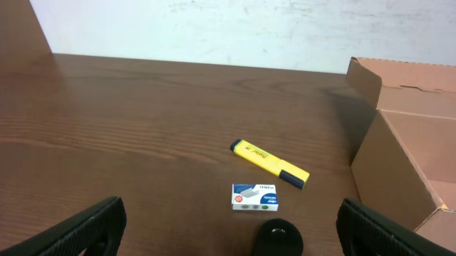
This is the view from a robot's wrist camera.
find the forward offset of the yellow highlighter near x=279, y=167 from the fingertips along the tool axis 18.4 cm
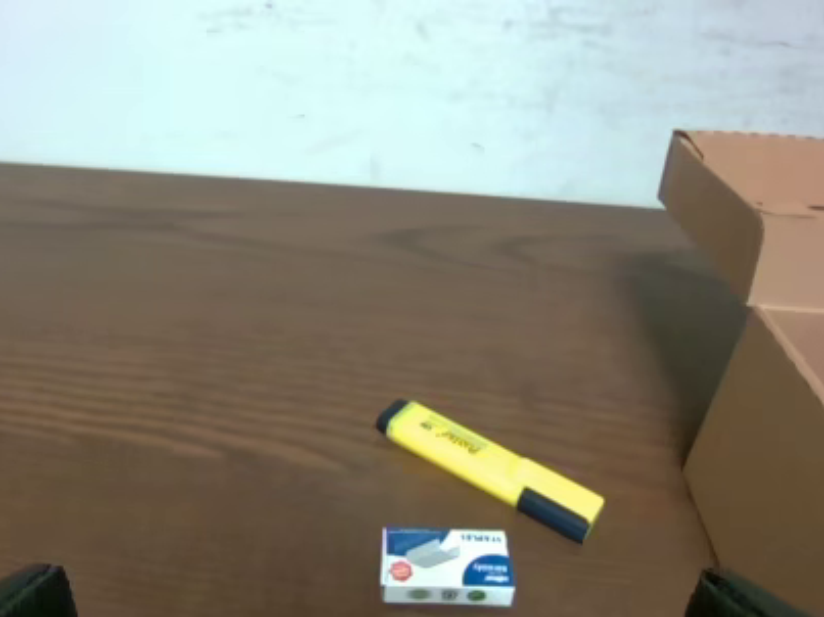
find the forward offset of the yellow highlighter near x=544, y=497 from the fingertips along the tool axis 17.4 cm
